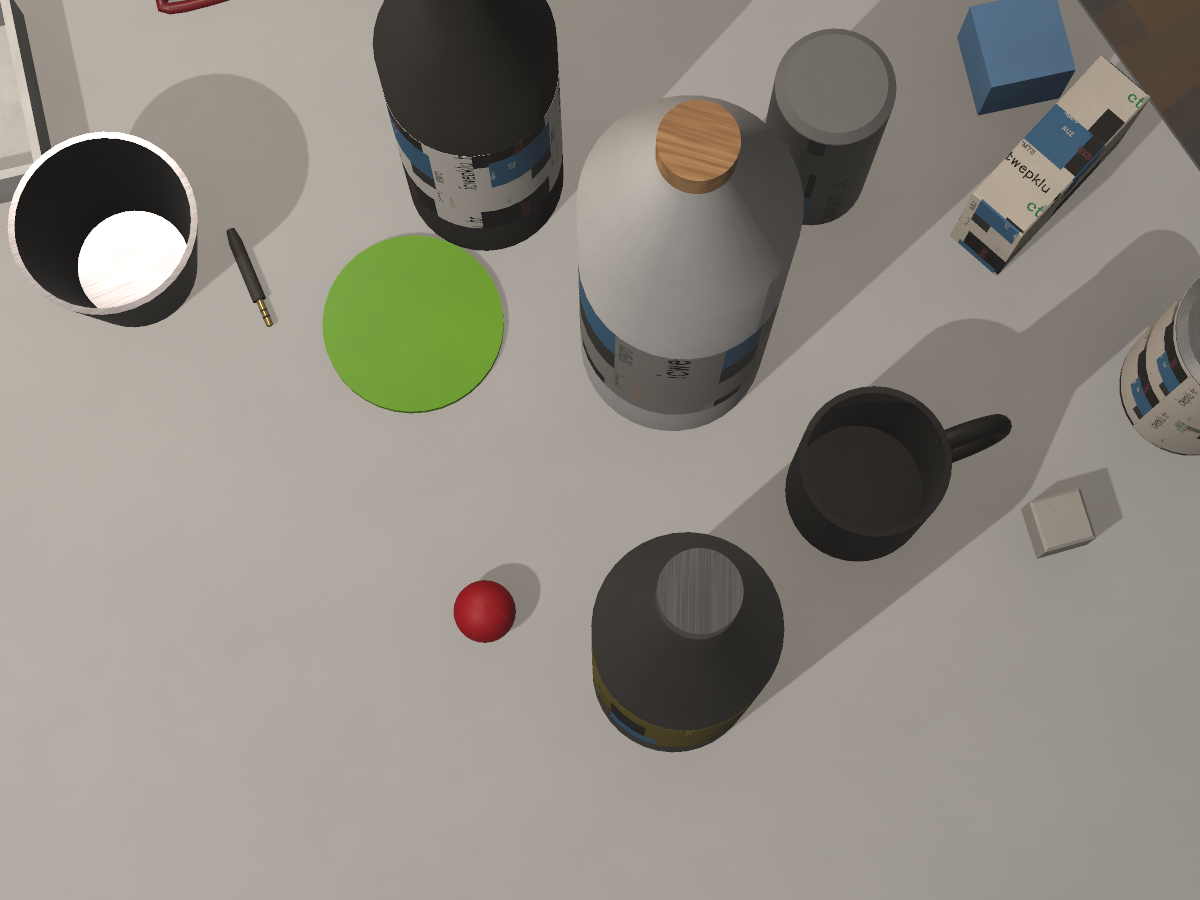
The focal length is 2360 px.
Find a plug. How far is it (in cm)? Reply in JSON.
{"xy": [248, 273], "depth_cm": 114.0}
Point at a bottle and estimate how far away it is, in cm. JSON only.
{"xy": [683, 257], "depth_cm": 88.0}
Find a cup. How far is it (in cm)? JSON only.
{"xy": [107, 229], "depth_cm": 114.7}
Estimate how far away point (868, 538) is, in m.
1.049
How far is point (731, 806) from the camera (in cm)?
110.0
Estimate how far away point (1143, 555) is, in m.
1.122
